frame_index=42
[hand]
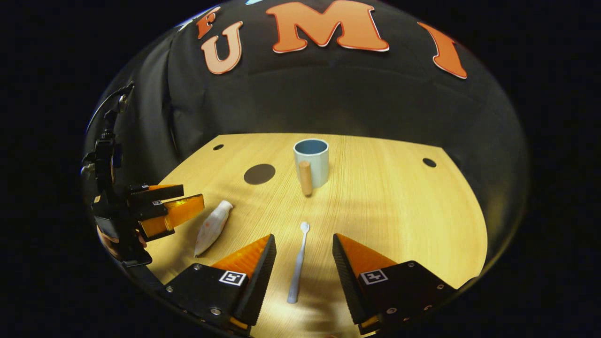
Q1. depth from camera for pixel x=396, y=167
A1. Roughly 34 centimetres.

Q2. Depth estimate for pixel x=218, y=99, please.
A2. Looks like 57 centimetres.

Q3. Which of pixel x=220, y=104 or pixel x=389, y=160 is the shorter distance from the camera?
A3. Pixel x=389, y=160, it seems.

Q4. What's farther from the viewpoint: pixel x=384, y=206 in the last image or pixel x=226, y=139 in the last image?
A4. It's pixel x=226, y=139 in the last image.

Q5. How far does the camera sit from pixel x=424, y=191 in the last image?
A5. Looks like 26 centimetres.

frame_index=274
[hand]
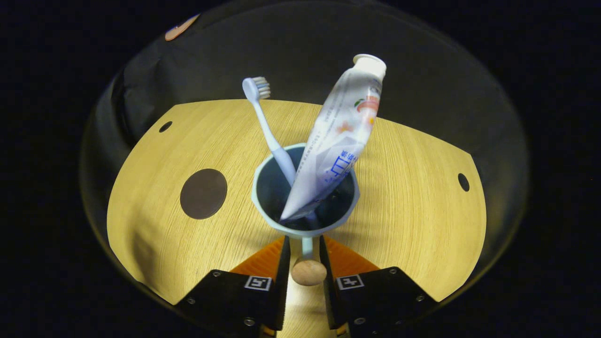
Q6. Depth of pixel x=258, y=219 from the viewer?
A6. Its depth is about 20 centimetres.

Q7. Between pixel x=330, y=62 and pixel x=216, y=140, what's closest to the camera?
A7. Should be pixel x=330, y=62.

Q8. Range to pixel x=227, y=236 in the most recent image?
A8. I'd say 18 centimetres.

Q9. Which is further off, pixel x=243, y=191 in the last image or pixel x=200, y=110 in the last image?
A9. My answer is pixel x=200, y=110 in the last image.

